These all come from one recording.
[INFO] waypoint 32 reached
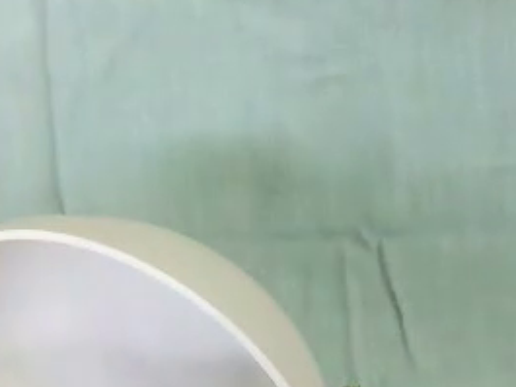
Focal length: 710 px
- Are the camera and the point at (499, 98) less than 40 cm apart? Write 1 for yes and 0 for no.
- 1
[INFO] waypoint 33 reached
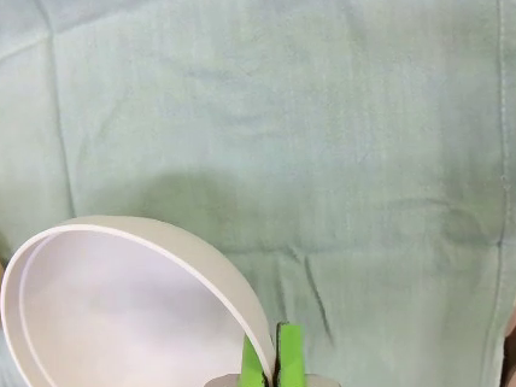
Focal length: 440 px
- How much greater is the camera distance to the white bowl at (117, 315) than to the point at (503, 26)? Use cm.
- ~3.4 cm.
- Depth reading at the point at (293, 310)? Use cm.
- ~18.8 cm.
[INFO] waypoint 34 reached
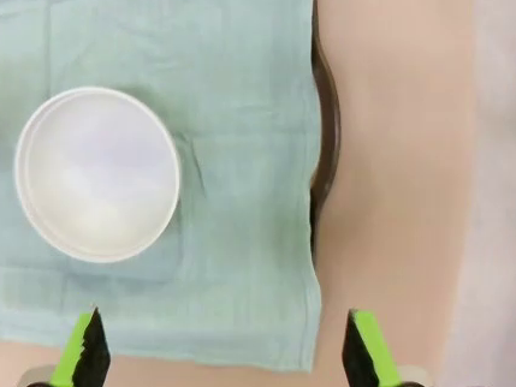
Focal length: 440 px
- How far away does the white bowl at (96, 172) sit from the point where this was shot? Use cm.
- ~30.3 cm.
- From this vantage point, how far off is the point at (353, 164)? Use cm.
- ~31.3 cm.
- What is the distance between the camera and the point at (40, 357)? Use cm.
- ~35.7 cm.
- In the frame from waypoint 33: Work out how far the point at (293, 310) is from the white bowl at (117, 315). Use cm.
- ~7.6 cm.
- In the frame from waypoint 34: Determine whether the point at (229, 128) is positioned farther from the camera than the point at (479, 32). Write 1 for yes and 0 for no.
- 0
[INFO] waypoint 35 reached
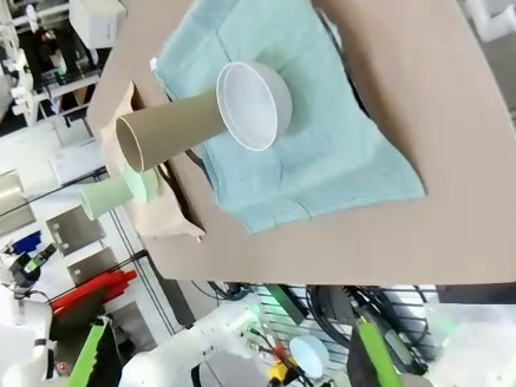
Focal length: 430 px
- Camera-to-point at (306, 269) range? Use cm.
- ~66.8 cm.
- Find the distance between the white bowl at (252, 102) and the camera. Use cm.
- ~54.0 cm.
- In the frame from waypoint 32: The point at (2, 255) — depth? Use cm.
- ~15.6 cm.
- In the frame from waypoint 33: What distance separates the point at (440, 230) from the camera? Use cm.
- ~16.8 cm.
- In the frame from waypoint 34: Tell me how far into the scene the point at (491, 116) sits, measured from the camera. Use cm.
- ~118.5 cm.
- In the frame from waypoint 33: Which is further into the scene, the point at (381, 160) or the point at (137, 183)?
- The point at (137, 183).
